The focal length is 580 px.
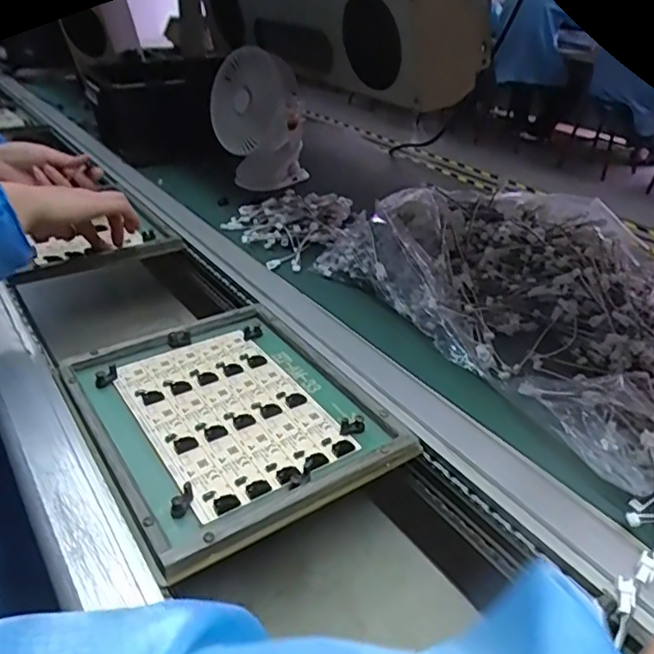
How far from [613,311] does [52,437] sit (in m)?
0.503

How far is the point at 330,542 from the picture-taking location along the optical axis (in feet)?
1.577

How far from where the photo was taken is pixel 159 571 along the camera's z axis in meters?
0.344

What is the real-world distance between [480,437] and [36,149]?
62.5 centimetres

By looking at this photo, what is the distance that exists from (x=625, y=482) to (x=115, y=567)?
330 mm

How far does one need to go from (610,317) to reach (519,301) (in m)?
0.082

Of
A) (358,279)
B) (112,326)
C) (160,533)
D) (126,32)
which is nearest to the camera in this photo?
(160,533)

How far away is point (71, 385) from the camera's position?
1.611ft

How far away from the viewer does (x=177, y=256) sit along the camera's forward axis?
0.741 meters

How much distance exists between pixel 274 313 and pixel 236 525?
0.830 ft

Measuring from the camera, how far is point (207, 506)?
393 mm

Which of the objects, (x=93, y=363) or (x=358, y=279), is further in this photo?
(x=358, y=279)

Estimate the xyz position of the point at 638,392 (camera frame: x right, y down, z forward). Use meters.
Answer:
(0.249, 0.052, 0.466)

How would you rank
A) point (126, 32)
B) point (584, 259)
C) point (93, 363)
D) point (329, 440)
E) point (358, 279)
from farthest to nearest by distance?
point (126, 32) > point (358, 279) > point (584, 259) > point (93, 363) > point (329, 440)

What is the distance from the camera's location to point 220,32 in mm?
1054

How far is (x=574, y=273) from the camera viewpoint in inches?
22.10

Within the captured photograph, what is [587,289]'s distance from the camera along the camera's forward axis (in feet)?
1.827

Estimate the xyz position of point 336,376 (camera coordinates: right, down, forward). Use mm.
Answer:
(9, 43, 509)

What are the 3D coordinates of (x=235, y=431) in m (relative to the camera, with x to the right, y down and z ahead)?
(-0.070, 0.081, 0.452)

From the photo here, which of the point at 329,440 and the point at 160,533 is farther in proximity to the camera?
the point at 329,440

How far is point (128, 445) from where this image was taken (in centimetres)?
43.0

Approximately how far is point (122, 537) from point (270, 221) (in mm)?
476

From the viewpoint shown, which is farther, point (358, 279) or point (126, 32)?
point (126, 32)
